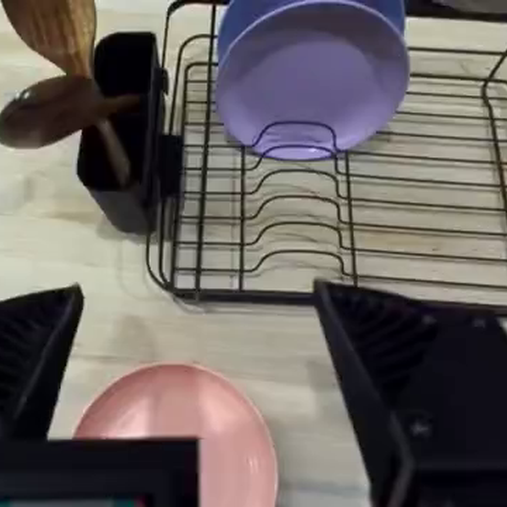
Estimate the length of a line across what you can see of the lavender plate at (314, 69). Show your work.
Physical span ≈ 17.1 cm
Edges: (217, 80), (407, 80)
Apparent span = 407 − 217 = 190 px
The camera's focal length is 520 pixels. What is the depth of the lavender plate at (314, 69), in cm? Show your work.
Depth = focal length × physical span ÷ apparent span = 520 × 17.1 ÷ 190 = 46.8 cm
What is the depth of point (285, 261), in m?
0.505
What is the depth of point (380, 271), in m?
0.503
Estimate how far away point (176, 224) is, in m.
0.508
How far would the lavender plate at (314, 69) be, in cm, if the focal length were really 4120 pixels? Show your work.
Depth = focal length × physical span ÷ apparent span = 4120 × 17.1 ÷ 190 = 370.8 cm
